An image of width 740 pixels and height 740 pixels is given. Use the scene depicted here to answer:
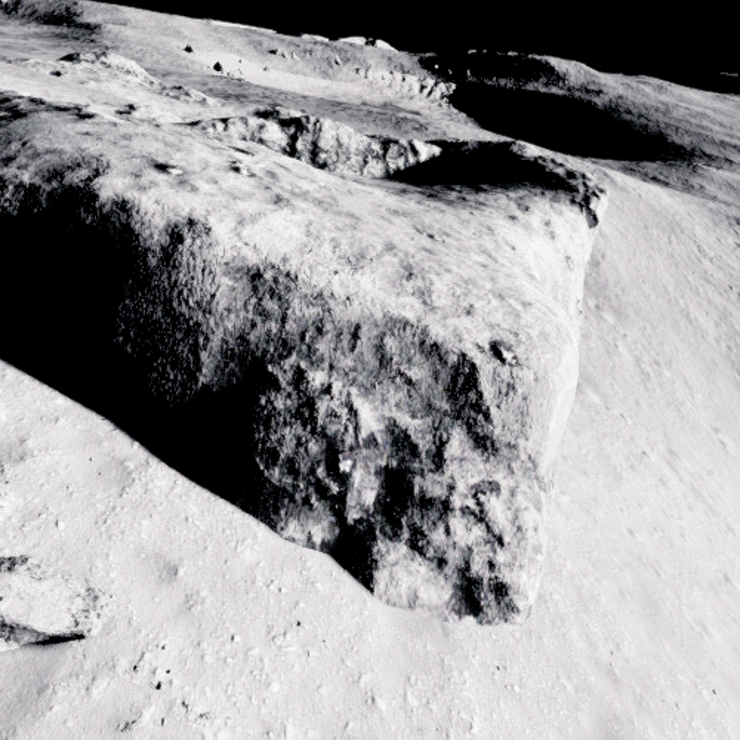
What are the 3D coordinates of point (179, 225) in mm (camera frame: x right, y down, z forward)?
(-2572, -1944, 6344)

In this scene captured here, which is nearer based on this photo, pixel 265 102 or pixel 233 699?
pixel 233 699

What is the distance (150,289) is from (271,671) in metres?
4.69

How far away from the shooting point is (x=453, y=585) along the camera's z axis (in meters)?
6.14

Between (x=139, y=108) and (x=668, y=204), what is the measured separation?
5850 centimetres

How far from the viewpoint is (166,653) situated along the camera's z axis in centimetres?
407

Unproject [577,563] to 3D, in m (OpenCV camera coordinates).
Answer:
(3.82, 3.57, 8.80)

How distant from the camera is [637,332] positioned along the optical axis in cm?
3174

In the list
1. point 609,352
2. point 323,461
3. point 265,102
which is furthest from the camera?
point 265,102

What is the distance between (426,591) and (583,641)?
2897 millimetres

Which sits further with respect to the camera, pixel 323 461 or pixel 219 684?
pixel 323 461

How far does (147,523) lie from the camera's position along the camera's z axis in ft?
16.5

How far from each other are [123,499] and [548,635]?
594 centimetres

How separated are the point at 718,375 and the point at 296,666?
3739 centimetres

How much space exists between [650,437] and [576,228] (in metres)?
9.75

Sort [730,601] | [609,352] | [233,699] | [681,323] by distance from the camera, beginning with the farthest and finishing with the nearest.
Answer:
[681,323]
[609,352]
[730,601]
[233,699]

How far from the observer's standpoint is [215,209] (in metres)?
6.70

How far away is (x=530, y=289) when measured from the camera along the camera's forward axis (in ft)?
31.2

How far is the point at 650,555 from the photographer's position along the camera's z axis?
10813 mm

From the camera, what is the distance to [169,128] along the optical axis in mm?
9862

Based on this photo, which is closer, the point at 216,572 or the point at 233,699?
the point at 233,699

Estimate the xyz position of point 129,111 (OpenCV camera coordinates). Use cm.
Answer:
(-1061, -1136, 2074)

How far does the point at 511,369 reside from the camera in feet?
23.1
